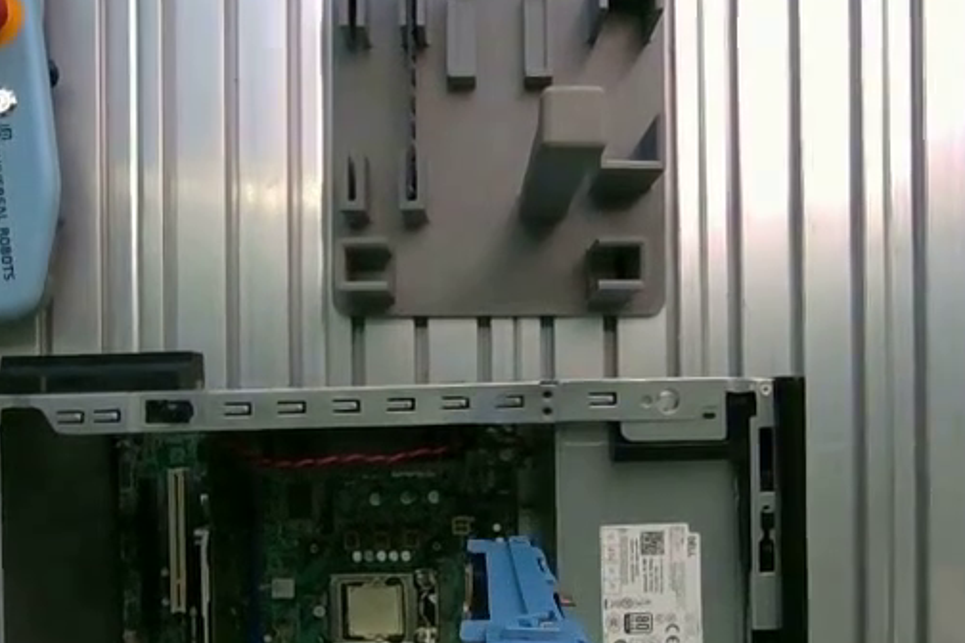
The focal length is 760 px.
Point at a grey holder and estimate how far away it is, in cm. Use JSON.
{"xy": [500, 123], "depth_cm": 46.6}
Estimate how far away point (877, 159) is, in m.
0.48
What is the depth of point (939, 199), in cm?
47.8
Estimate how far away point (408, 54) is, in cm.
46.1
